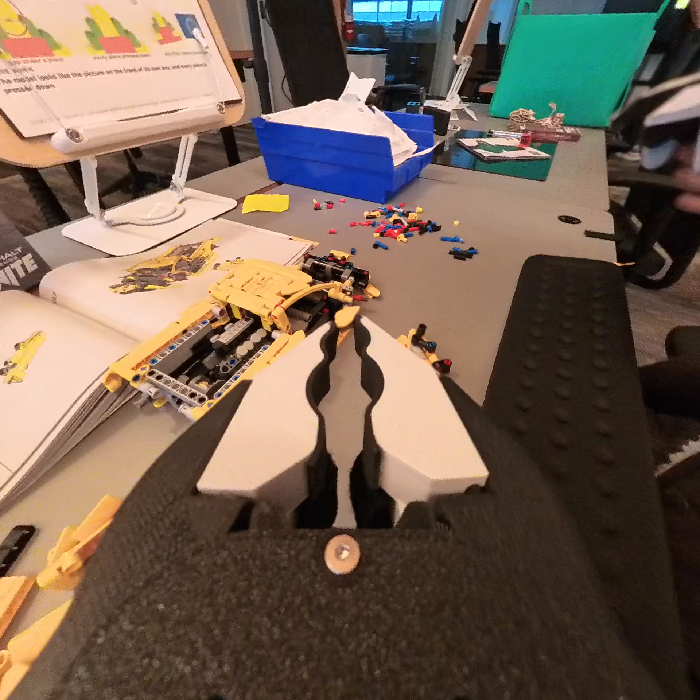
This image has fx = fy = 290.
I need to know which of the spot at pixel [466, 81] and the spot at pixel [633, 228] is farther from the camera.
[a] the spot at pixel [466, 81]
[b] the spot at pixel [633, 228]

[a] the spot at pixel [466, 81]

Say the depth of the spot at pixel [273, 75].
[a] 3.940 m
[b] 8.502 m
[c] 1.826 m

[a] 3.940 m

Using depth, how far is the spot at pixel [273, 75] from the spot at pixel [152, 36]?
[a] 2.678 m
[b] 0.787 m
[c] 1.452 m
[d] 4.942 m

[d] 4.942 m

Find the distance between the spot at pixel [633, 228] and the spot at pixel [466, 81].
[a] 4.764 m
[b] 8.837 m
[c] 16.392 m
[d] 2.568 m

[d] 2.568 m

distance camera the spot at pixel [152, 36]
[a] 0.222 m
[b] 0.352 m

[b] 0.352 m

How far is the spot at pixel [170, 164] from where the picture was taken?
[a] 2.714 m
[b] 1.584 m

[a] 2.714 m

